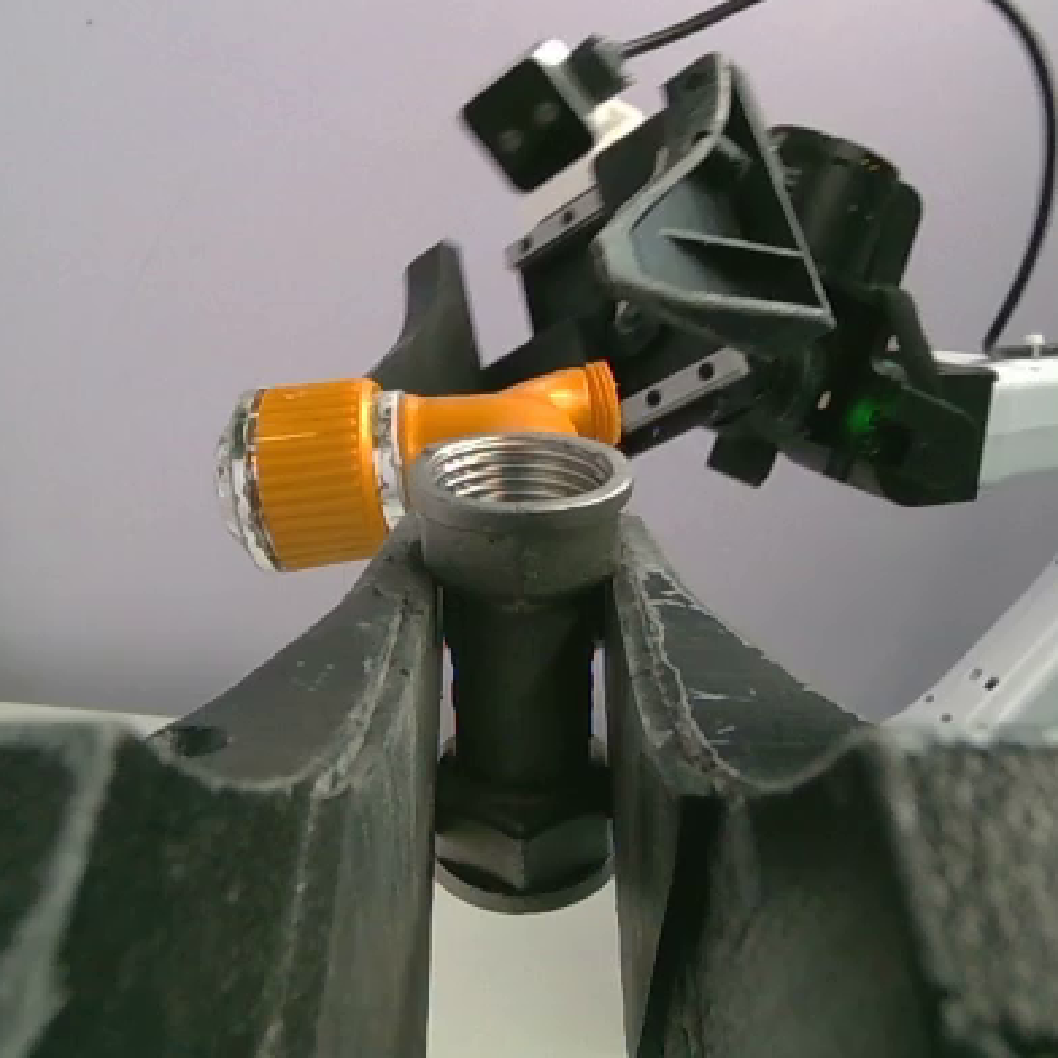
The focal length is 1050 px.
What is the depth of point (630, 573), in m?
0.117
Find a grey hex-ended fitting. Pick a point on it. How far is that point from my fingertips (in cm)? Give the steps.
Where the fingertips would meet: at (526, 543), depth ≈ 14.9 cm
Grey hex-ended fitting: at (519, 511), depth ≈ 11.3 cm
Ahead = object depth − fingertip depth = 11.3 − 14.9 = -3.6 cm
Right of the fingertips ≈ 0.0 cm
Down from the fingertips ≈ -0.8 cm
Straight-line distance = √(ahead² + right² + down²) = √((-3.6)² + 0.0² + (-0.8)²) = 3.7 cm
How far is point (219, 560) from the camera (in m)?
0.902
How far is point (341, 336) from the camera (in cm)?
84.0
